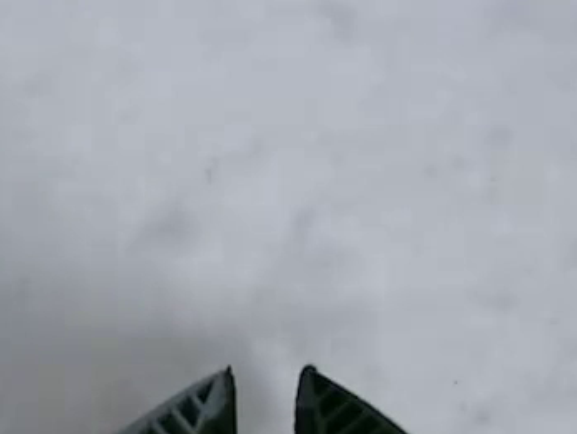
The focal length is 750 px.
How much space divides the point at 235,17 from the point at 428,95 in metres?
0.044

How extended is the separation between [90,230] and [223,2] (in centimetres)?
5.7

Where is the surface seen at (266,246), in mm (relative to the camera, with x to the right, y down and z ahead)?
(-4, 6, 145)

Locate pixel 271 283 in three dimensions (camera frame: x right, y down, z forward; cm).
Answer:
(-0.3, 1.3, 14.3)

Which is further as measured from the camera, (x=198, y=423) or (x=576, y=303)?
(x=576, y=303)

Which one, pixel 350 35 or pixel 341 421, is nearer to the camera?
pixel 341 421

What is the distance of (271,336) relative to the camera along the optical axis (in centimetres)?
14.0

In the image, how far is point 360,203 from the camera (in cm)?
15.1

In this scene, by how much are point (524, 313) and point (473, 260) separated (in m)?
0.014

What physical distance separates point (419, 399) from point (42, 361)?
7.0 cm

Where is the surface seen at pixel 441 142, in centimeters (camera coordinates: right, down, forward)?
(3.2, -1.6, 15.8)

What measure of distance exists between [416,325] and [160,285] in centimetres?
5.0

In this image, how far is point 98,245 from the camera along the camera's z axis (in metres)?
0.141

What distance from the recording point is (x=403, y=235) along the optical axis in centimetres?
15.0

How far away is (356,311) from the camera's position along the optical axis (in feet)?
0.472

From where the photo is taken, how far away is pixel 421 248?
150 millimetres

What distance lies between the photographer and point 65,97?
0.149 meters

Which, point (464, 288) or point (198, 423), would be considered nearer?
point (198, 423)

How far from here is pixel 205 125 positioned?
152mm

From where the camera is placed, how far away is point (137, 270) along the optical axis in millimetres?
140

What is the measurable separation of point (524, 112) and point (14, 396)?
0.384 feet
